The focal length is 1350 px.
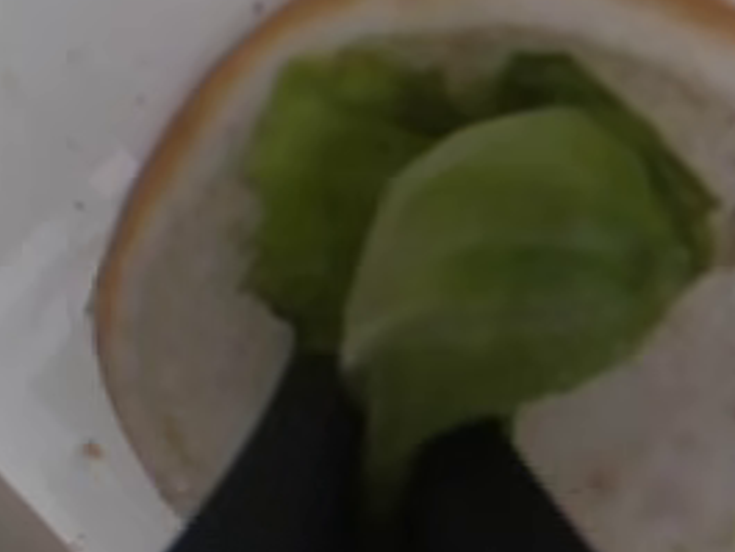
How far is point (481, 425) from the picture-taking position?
105 mm

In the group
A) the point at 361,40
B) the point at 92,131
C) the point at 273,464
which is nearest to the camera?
the point at 273,464

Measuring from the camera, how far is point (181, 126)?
14.7cm

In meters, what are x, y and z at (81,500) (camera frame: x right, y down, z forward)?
(-0.038, 0.029, 0.186)

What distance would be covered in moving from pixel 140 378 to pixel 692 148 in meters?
0.07

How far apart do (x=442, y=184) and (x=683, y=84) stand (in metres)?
0.03

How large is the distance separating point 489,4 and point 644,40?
0.02m

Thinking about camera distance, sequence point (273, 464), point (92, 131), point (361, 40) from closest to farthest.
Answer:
1. point (273, 464)
2. point (361, 40)
3. point (92, 131)

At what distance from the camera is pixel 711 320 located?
143 millimetres

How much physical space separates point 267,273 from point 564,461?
3.9cm

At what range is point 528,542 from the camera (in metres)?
0.09

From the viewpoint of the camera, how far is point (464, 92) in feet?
0.44

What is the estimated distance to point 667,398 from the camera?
0.15 metres

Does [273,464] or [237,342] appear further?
[237,342]

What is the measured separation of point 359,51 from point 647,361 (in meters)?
0.05

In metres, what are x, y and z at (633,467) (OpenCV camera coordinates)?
(0.029, 0.021, 0.153)

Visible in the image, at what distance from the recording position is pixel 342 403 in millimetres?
109

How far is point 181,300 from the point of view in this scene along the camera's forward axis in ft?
0.50

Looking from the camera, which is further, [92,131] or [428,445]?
[92,131]

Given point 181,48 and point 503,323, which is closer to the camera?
point 503,323

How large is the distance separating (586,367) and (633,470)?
0.04m

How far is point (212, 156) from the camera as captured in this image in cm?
14.4

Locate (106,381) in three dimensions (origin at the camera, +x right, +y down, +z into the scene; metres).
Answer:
(-0.030, 0.012, 0.162)
